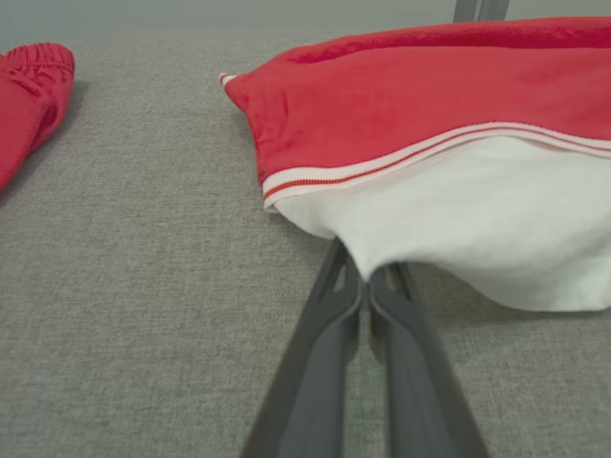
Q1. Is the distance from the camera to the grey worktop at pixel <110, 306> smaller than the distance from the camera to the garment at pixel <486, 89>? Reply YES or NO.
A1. YES

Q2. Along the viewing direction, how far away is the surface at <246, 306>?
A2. Around 147mm

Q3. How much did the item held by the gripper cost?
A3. The photo can't tell us its price.

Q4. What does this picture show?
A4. A dark gripper is holding the white part of a red and white garment above a grey surface, with another piece of red fabric at the left edge.

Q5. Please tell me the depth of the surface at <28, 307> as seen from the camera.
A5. Around 156mm

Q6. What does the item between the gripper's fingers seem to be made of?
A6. Soft woven or knitted fabric

